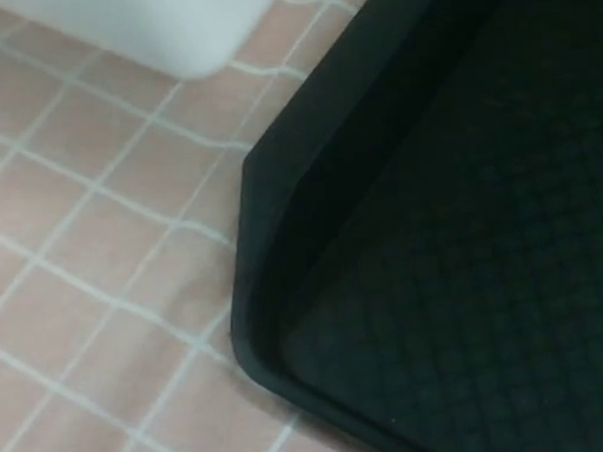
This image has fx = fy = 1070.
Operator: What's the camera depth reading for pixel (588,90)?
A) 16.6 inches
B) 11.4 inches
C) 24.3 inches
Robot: A
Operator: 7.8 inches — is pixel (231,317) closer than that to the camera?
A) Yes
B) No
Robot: B
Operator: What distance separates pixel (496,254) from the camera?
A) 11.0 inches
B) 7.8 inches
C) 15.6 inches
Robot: C
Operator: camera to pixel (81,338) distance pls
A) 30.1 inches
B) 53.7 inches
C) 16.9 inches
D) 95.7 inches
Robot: C
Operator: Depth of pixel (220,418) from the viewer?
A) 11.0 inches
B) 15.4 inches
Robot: B
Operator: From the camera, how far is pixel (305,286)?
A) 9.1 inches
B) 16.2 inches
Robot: B
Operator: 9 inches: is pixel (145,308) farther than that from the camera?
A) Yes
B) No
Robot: A
